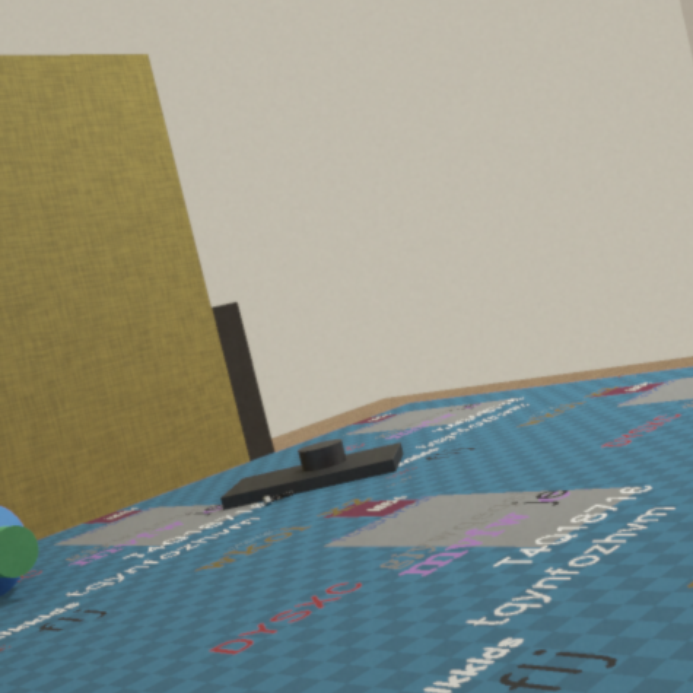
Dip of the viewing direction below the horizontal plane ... 3°
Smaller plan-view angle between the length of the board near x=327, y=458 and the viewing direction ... 81°
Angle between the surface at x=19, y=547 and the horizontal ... 90°
